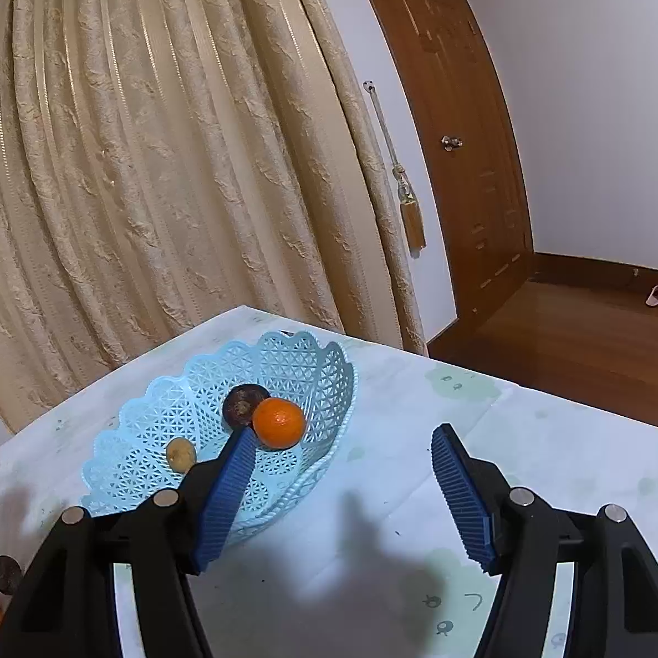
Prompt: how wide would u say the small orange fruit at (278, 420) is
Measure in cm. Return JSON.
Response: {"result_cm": 3.8}

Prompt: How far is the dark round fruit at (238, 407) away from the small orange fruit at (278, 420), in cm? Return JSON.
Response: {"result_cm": 5.1}

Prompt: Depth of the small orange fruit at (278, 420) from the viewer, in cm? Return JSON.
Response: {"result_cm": 22.7}

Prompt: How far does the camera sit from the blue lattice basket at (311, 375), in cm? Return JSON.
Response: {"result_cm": 26.8}

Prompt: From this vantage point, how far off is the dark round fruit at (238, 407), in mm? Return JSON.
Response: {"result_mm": 260}

